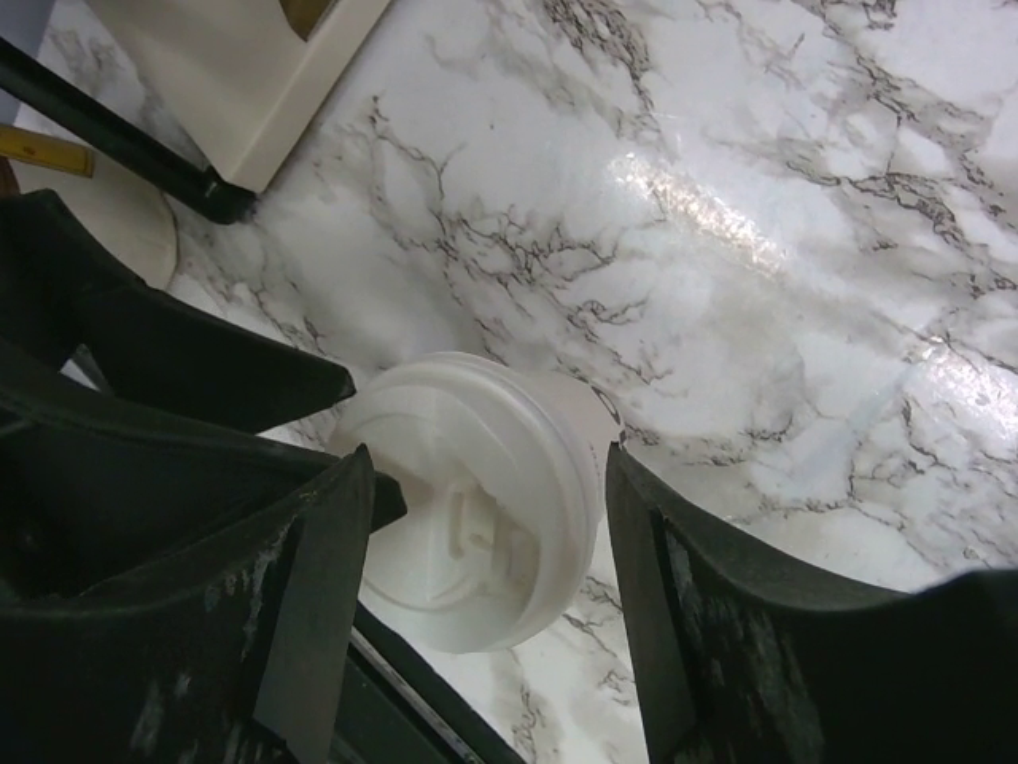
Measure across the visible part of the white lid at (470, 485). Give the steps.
Real span ≈ 8.5 cm
Edge pixels: (442, 353), (505, 646)
Span in the image = √((505 − 442)² + (646 − 353)²) = 300 px
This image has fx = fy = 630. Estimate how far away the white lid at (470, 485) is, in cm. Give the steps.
Distance from the camera = focal length × real span / span in the image = 630 × 8.5 / 300 = 17.9 cm
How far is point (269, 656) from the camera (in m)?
0.086
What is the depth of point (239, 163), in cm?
31.0
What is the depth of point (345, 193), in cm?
32.4
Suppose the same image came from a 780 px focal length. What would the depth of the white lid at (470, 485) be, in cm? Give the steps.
Distance from the camera = focal length × real span / span in the image = 780 × 8.5 / 300 = 22.1 cm
